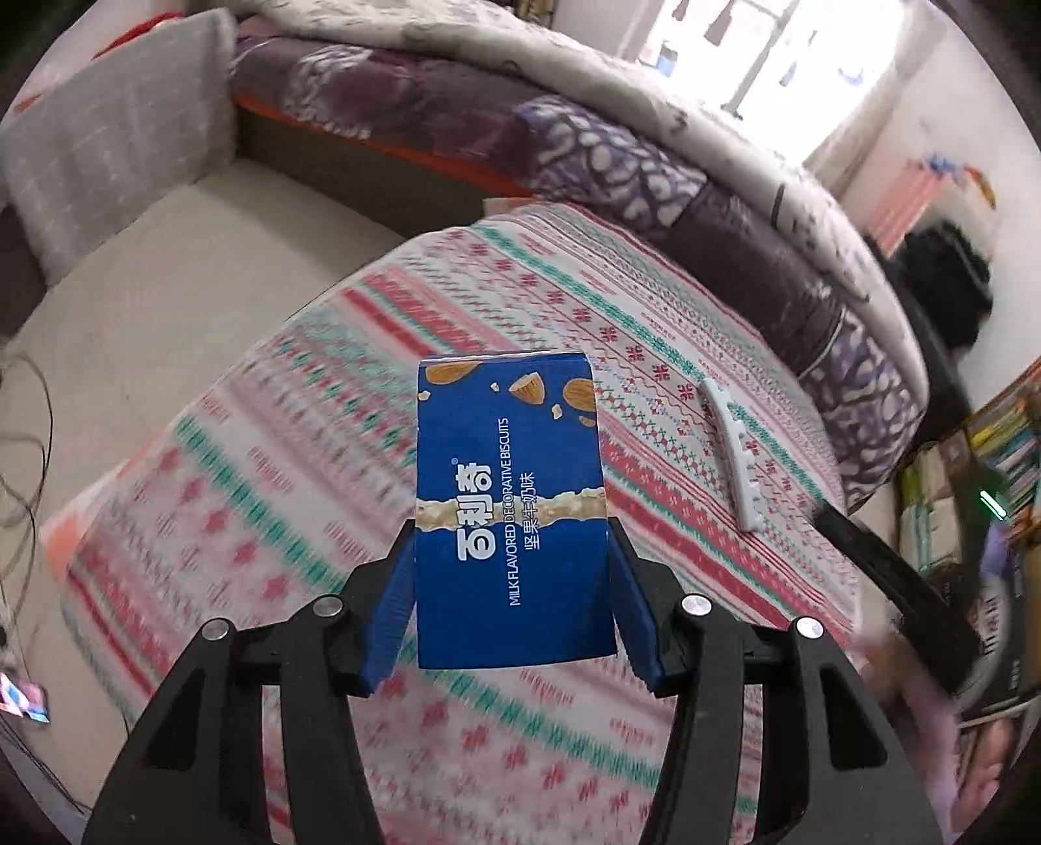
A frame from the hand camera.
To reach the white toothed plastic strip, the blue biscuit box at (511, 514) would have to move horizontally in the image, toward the right.
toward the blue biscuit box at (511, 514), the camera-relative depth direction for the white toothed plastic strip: closer
